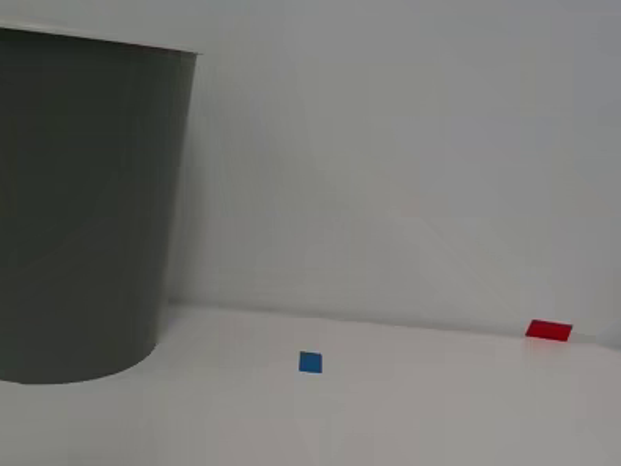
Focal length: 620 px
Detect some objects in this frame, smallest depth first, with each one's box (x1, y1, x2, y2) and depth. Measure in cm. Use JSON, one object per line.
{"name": "blue square", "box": [299, 351, 322, 373], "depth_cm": 51.7}
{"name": "red rectangle", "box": [525, 320, 572, 342], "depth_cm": 62.8}

